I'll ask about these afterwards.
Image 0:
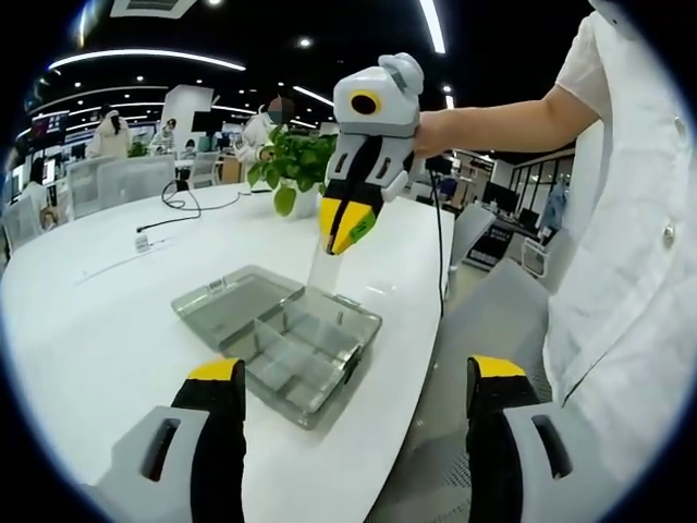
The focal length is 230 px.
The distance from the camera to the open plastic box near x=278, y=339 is 21.7 cm.
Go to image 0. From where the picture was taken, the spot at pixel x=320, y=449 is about 15.5 cm away.
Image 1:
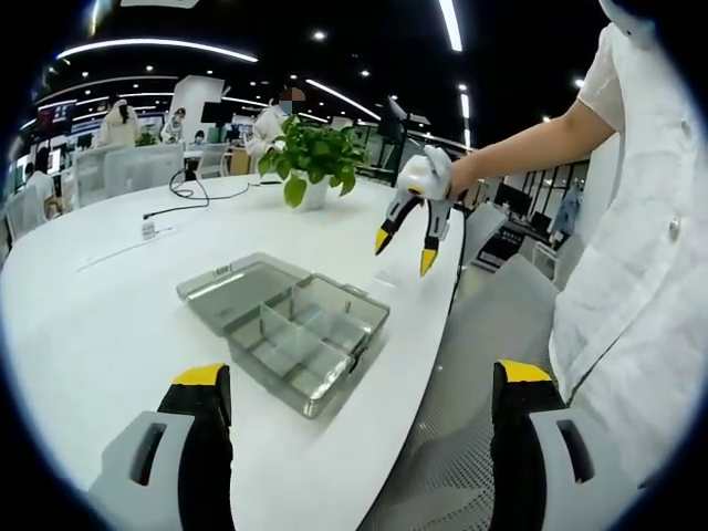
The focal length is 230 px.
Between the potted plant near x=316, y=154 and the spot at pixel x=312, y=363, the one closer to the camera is the spot at pixel x=312, y=363.
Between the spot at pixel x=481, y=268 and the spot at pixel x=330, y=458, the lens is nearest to the spot at pixel x=330, y=458.
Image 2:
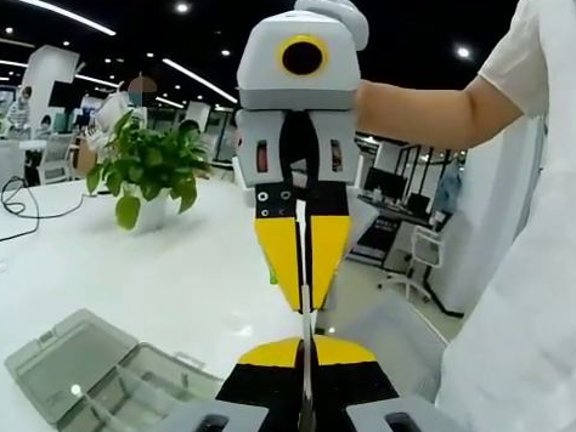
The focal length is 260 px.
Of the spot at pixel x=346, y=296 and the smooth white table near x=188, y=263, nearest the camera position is the smooth white table near x=188, y=263.
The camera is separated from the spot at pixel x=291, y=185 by 14.0 cm.
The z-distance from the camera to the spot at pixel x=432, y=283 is 238.5 cm.
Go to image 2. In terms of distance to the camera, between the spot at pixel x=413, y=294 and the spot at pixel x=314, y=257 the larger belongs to the spot at pixel x=413, y=294.
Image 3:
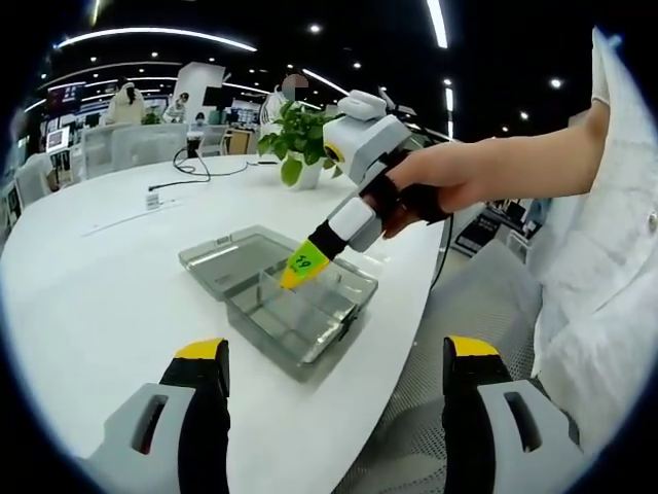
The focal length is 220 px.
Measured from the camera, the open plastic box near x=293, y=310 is 26.8 cm away.
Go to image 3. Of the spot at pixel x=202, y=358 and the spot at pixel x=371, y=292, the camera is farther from the spot at pixel x=371, y=292.
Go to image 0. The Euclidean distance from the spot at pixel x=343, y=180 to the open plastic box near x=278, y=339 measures 17.0 cm.
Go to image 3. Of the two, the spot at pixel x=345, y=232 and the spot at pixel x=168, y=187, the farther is the spot at pixel x=168, y=187.
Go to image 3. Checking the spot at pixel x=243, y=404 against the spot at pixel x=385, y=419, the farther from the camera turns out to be the spot at pixel x=385, y=419.
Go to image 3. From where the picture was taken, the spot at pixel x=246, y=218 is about 46.0 cm away.
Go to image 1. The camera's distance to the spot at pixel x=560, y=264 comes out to 168.6 cm.
